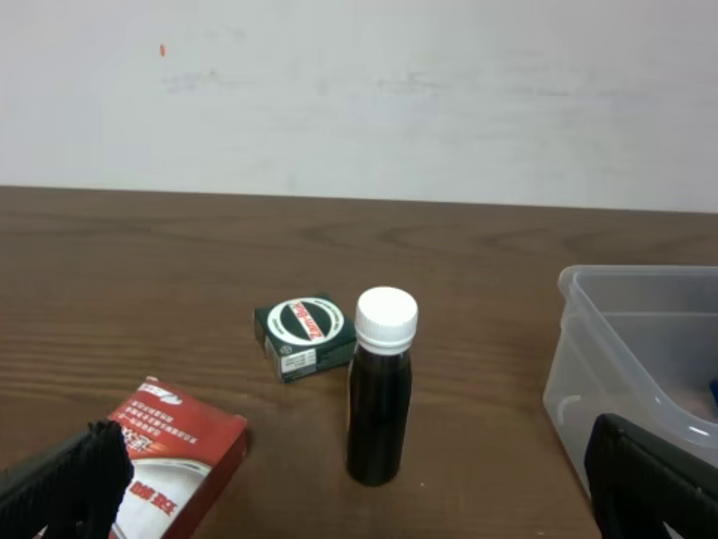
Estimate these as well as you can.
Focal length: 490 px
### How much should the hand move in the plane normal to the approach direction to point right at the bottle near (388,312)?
It's 20 mm to the right and 46 mm down.

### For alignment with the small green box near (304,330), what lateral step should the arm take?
30 mm to the left, roughly.

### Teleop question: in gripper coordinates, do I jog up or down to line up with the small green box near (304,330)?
Shift down.

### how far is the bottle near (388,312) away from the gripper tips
I'd put it at 136 mm.

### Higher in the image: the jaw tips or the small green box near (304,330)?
The small green box near (304,330) is higher in the image.

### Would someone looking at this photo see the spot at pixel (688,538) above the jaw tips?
No.

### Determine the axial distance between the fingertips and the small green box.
It's 224 mm.

